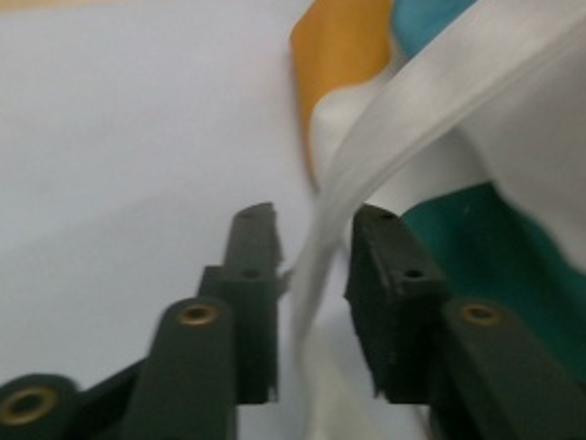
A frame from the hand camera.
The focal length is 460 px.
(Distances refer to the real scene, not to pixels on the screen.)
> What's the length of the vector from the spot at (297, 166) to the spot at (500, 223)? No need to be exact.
9 cm
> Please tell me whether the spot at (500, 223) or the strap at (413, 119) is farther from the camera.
the spot at (500, 223)
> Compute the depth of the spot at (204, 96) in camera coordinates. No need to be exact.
23 cm
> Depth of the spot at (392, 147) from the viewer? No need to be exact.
9 cm
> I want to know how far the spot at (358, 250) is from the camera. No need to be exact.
10 cm
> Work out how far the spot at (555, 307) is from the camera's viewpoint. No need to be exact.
14 cm
